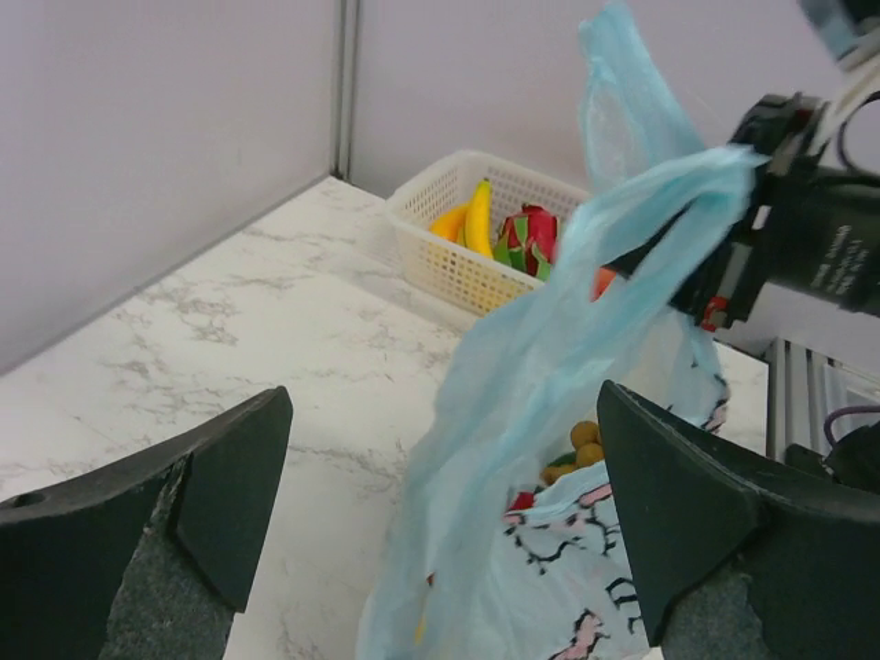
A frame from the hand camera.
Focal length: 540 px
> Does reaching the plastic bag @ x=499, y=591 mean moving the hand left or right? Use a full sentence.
The lateral correction needed for the plastic bag @ x=499, y=591 is to the right.
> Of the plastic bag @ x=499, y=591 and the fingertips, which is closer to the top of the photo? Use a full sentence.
The fingertips are nearer the top of the photo than the plastic bag @ x=499, y=591.
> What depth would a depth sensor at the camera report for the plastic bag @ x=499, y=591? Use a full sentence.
The range from the camera to the plastic bag @ x=499, y=591 is 207 mm.
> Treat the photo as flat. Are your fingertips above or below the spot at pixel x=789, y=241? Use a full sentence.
In the photo, the fingertips are below the spot at pixel x=789, y=241.
